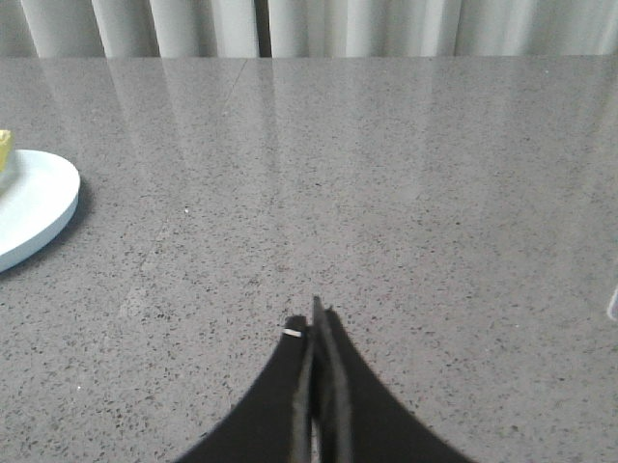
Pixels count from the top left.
Based on this photo, what's the distance between pixel (533,105) and pixel (308,148)? Give it in centimeters. Format: JSON -> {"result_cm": 27.4}
How far away does pixel (18,290) sit from the point where this was shot? Give it in centimeters. Format: JSON -> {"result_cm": 32.7}
How far is pixel (18,290) away from pixel (231,243)? Give it in centimeters. Format: JSON -> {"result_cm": 14.6}
Of pixel (533,105) and pixel (231,243), is the latter farther from the camera? Format: JSON -> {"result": false}
Compute the depth of pixel (76,449) in camera coordinates. Give it in centimeters. Format: JSON -> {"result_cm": 23.5}
How far is pixel (538,303) from where the picture was taken? Give it in centimeters. Format: JSON -> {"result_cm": 30.4}
Can you tell how far pixel (308,148) is from the camera? Give it in centimeters. Format: JSON -> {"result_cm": 48.3}
